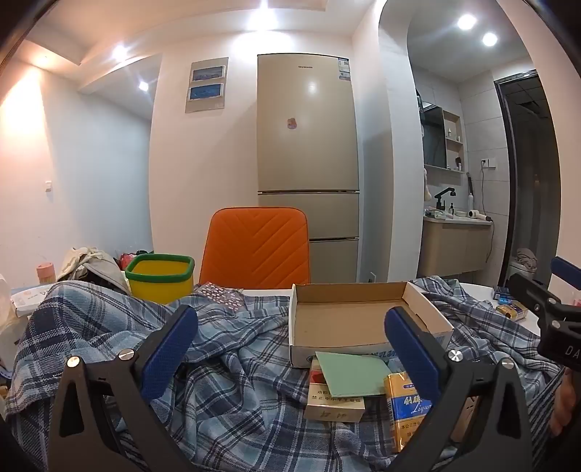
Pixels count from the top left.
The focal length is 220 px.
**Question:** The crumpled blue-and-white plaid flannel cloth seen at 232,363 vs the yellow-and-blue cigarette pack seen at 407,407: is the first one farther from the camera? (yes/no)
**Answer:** Yes

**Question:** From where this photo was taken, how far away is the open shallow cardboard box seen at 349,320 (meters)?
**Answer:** ~0.360 m

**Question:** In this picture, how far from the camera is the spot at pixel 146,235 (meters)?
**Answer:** ~2.930 m

